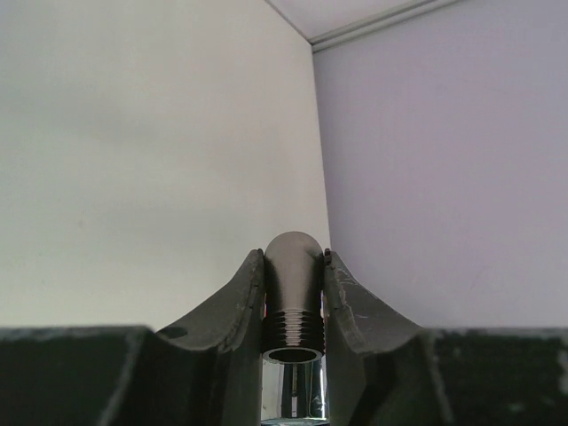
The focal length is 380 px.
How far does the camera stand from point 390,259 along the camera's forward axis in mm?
844

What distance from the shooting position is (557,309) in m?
0.686

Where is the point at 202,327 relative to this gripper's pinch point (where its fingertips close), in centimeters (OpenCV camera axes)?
(-2.1, 0.5, -7.2)

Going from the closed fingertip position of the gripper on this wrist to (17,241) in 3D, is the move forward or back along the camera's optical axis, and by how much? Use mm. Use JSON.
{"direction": "forward", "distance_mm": 167}

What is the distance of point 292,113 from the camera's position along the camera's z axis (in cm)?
78.0

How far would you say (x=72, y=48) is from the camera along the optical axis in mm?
380

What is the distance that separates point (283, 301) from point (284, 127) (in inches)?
25.53

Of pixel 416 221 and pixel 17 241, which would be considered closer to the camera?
pixel 17 241

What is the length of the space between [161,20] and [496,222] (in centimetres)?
68.7

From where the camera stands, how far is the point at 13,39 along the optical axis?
33.5 centimetres

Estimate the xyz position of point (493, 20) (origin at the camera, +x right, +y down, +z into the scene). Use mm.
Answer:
(433, -398, 766)

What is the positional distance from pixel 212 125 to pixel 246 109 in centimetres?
10.2

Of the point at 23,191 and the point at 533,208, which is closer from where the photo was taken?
the point at 23,191

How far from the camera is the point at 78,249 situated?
359mm

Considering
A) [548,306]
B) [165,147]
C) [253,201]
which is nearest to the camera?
[165,147]

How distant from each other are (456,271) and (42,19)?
0.776 m

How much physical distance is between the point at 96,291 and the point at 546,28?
35.02 inches

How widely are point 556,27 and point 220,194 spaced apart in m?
0.721

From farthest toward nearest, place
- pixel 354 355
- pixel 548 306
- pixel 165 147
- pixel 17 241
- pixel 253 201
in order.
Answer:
pixel 548 306, pixel 253 201, pixel 165 147, pixel 17 241, pixel 354 355

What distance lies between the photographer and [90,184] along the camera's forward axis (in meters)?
0.378

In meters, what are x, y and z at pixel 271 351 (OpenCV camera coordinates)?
(-0.004, 0.042, 0.115)

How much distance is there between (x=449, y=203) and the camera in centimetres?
78.9

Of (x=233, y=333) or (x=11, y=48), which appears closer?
(x=233, y=333)

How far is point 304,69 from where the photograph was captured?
2.831 ft

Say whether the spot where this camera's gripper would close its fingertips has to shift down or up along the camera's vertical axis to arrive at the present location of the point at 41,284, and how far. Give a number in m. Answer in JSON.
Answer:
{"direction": "down", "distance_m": 0.042}

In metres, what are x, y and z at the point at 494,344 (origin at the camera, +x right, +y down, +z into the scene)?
(0.019, 0.012, 0.033)

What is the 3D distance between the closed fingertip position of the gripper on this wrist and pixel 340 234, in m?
0.767
